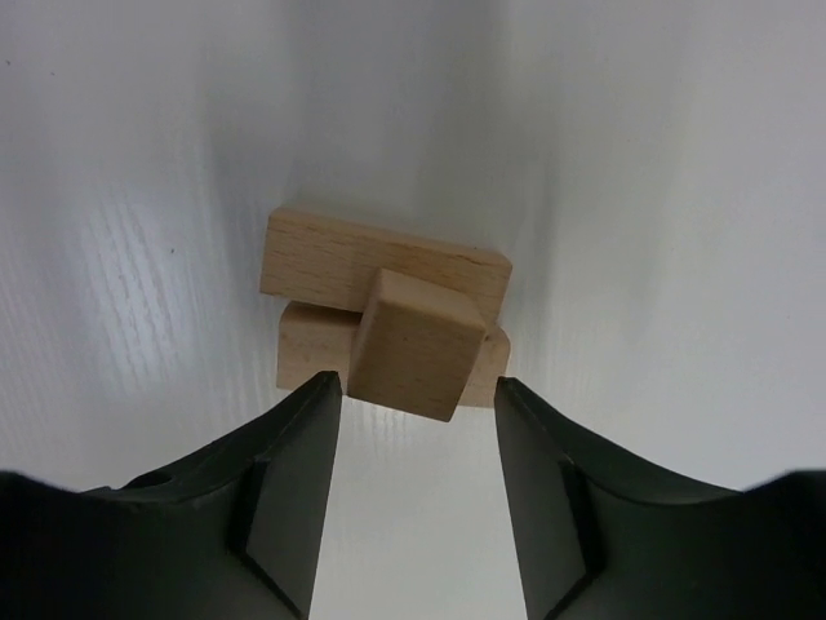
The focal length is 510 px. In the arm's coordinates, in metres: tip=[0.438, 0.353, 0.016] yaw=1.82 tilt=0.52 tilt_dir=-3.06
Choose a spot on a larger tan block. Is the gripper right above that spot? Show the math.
Larger tan block: at (420, 336)
Spot straight below the gripper: (412, 390)
Gap right in the picture ≈ 0.000 m
Gap up in the picture ≈ 0.022 m
Picture right, in the arm's axes = (cos(yaw), sin(yaw)) = (cos(1.82), sin(1.82)) = (-0.247, 0.969)
Picture up, in the arm's axes = (-sin(yaw), cos(yaw)) = (-0.969, -0.247)
Move = gap right · picture right + gap up · picture up = 0.000 · (-0.247, 0.969) + 0.022 · (-0.969, -0.247) = (-0.021, -0.005) m
New position = tip + move = (0.438, 0.353) + (-0.021, -0.005) = (0.417, 0.348) m
Length of the move = √((-0.021)² + (-0.005)²) = 0.022 m
Lined up (within 0.02 m)? 0.022 ≥ 0.02, so no
